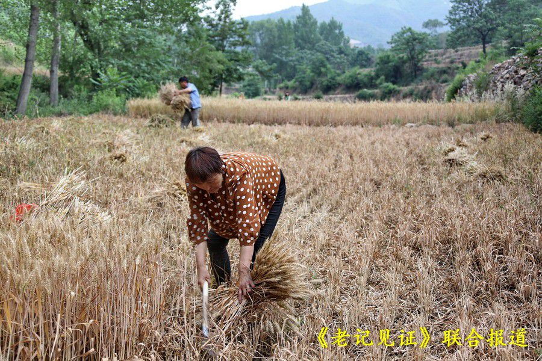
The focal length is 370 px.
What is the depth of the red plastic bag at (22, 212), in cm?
312.7
